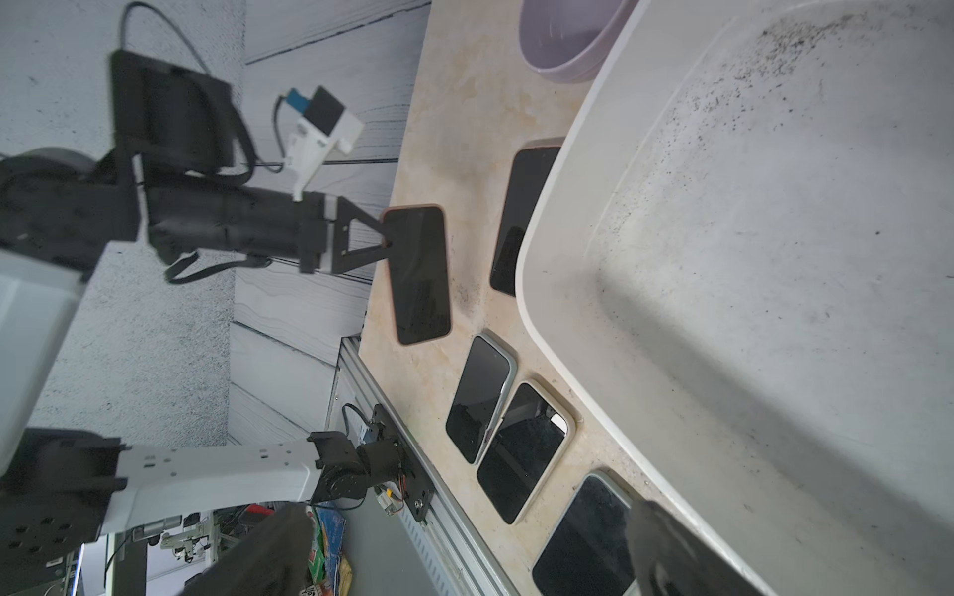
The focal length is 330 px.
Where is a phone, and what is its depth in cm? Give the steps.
Pixel: (538, 427)
Edge pixels: (494, 436), (550, 470)
Size in pixels = √((550 − 494)² + (470 − 436)²) = 66 px
True size ≈ 7.6 cm
Depth = focal length × true size ÷ size in pixels = 330 × 7.6 ÷ 66 = 38.0 cm
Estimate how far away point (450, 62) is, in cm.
48.3
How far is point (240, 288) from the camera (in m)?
0.80
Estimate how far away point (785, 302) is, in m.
0.21
